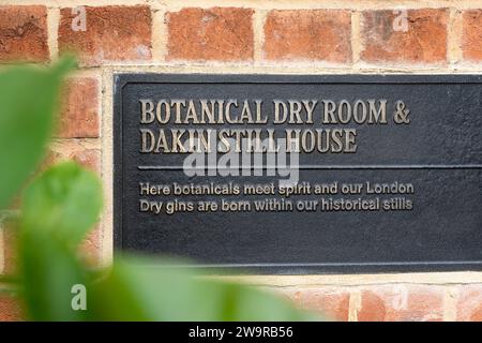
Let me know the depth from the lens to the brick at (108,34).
About 1.39m.
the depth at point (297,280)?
About 1.42m.
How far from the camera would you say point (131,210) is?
About 1.41m.
